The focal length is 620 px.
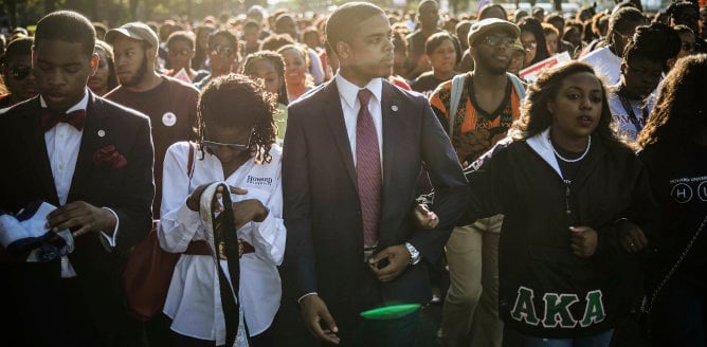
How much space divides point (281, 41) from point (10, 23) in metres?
22.8

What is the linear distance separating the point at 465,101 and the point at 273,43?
3836 millimetres

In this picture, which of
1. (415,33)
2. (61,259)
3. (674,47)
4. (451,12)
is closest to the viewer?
(61,259)

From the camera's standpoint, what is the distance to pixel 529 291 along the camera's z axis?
3236 millimetres

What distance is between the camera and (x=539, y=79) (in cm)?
351

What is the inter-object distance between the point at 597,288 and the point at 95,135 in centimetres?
269

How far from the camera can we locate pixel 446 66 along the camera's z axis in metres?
6.53

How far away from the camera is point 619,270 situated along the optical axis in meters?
3.21

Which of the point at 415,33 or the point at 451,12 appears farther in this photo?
the point at 451,12

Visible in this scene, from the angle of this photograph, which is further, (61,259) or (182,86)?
(182,86)

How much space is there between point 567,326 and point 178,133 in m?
3.24

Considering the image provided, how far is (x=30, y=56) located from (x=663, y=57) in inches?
187

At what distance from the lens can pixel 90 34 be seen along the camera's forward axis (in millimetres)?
3188

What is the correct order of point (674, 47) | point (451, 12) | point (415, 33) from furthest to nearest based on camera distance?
point (451, 12) → point (415, 33) → point (674, 47)

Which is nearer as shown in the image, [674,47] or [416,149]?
[416,149]

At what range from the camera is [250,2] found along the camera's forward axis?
54.8m

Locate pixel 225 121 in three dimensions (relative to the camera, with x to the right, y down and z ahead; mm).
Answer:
(-630, -259, 3043)

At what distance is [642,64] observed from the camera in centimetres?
449

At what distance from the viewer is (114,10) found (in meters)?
30.7

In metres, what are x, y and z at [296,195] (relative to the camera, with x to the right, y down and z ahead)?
(-0.28, 0.11, 3.08)

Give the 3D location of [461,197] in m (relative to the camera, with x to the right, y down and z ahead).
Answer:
(0.56, 0.12, 3.18)

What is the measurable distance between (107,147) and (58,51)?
522 mm

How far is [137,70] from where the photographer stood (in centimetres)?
507
